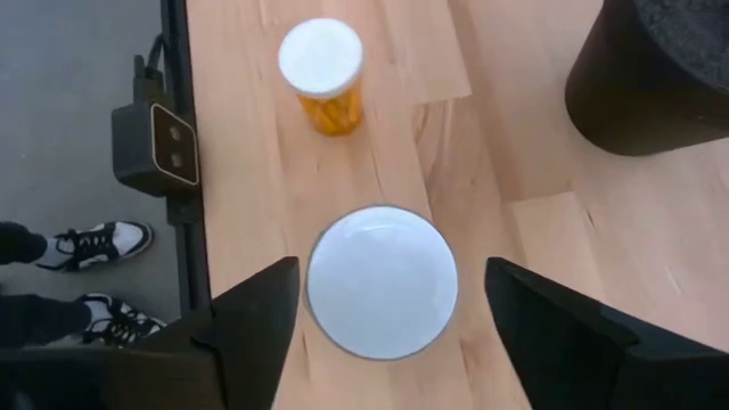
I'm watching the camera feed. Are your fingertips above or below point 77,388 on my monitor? above
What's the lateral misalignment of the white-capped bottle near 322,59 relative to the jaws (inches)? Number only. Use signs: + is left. 1.2
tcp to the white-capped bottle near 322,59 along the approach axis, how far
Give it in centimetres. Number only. 11.3
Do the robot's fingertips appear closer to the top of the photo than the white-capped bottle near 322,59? no
